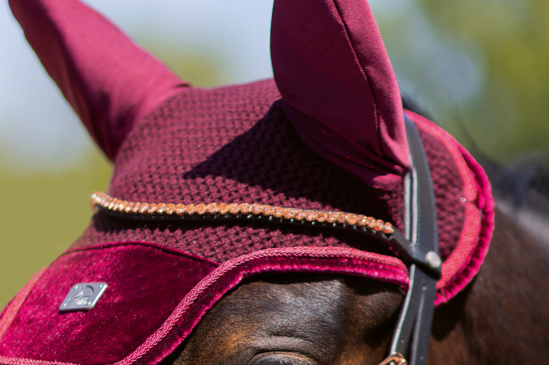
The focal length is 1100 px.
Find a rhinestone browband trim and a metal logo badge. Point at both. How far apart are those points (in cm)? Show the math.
Rhinestone browband trim: pixel (241, 211), depth ≈ 70.1 cm
Metal logo badge: pixel (83, 297), depth ≈ 68.5 cm
Gap in the image plane ≈ 11.3 cm
Depth gap = 70.1 - 68.5 = 1.6 cm
Straight-line distance = √(gap in the image plane² + depth gap²) = √(11.3² + 1.6²) = 11.4 cm
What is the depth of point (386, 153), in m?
0.699
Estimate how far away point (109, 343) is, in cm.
65.8
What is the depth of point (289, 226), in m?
0.706
